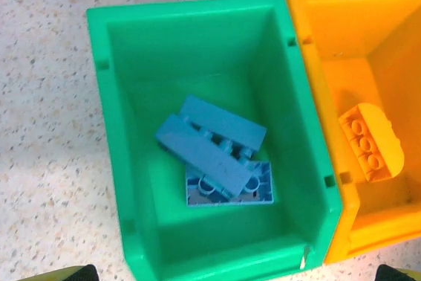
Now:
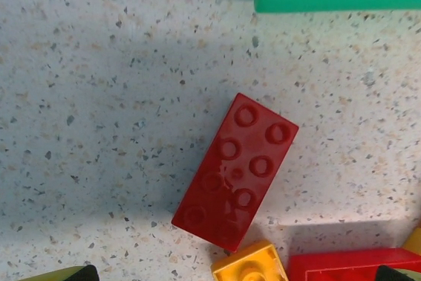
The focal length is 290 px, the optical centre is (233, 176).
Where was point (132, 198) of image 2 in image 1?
out of view
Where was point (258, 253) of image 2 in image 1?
out of view
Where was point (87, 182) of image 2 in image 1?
out of view
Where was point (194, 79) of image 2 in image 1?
out of view
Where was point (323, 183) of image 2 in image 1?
out of view
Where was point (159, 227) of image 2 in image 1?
out of view
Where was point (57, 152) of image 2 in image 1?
out of view
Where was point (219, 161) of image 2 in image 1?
out of view
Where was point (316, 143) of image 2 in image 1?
out of view
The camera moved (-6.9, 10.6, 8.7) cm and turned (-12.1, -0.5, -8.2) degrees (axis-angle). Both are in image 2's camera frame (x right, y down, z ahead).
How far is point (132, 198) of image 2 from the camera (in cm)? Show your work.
Match in image 1: out of view, so can't triangulate
Estimated depth ≈ 13.8 cm
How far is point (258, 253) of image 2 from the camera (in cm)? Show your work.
Match in image 1: out of view, so can't triangulate
Estimated depth ≈ 14.1 cm
